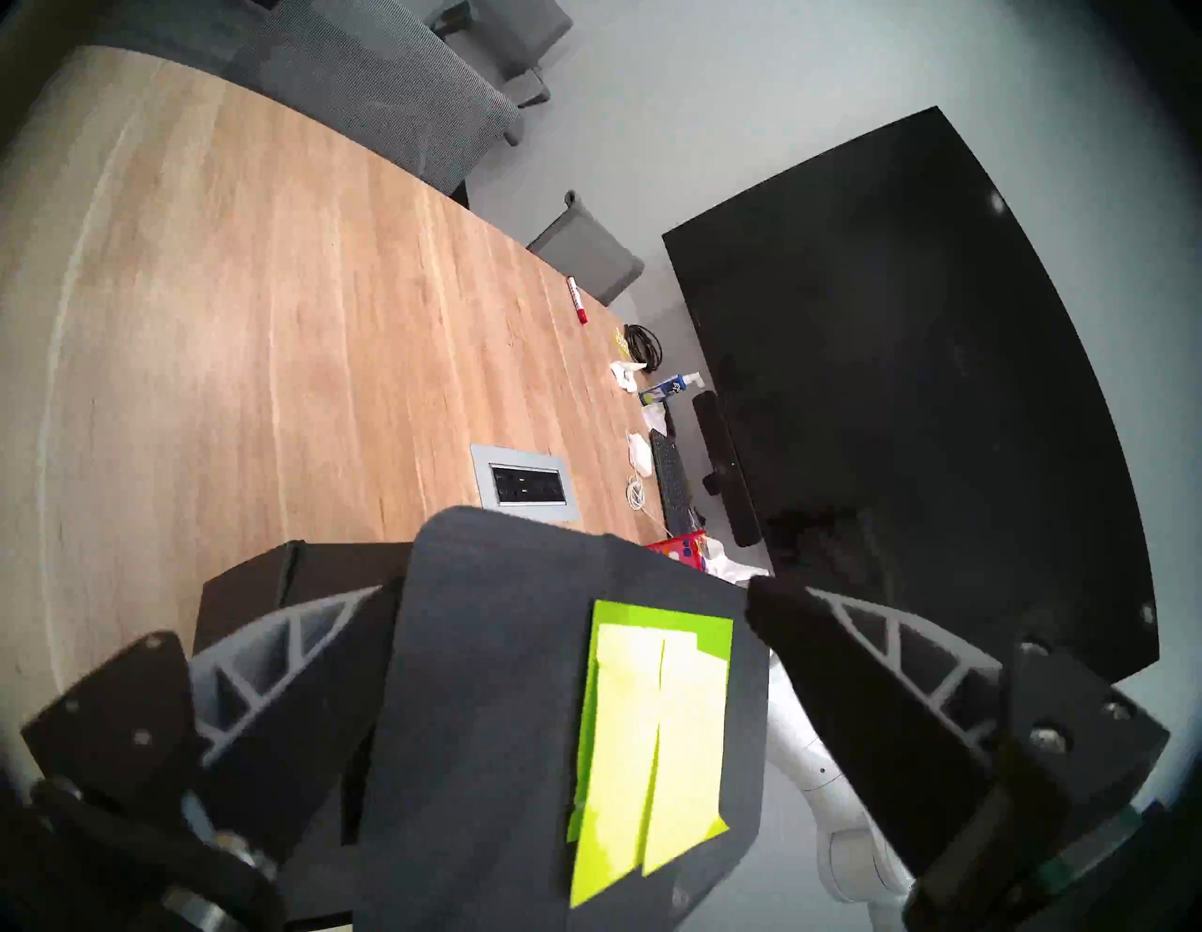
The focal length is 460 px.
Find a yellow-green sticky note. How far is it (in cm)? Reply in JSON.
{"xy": [686, 788], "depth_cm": 15.5}
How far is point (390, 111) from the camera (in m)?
0.65
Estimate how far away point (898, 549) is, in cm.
108.2
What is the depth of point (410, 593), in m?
0.10
